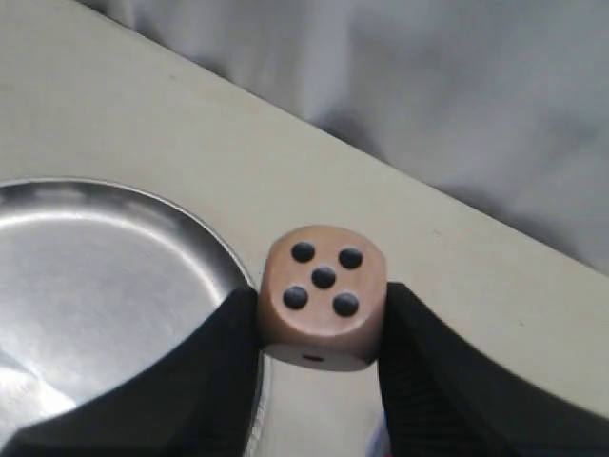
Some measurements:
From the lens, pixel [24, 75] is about 39 cm away.
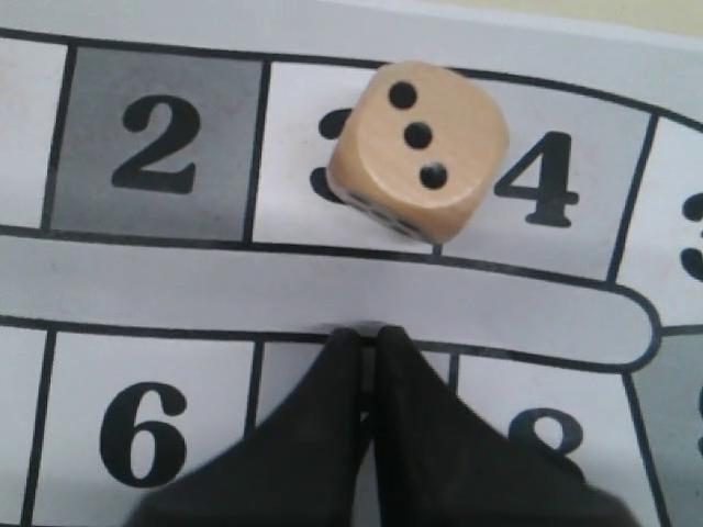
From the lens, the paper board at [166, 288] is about 13 cm away.
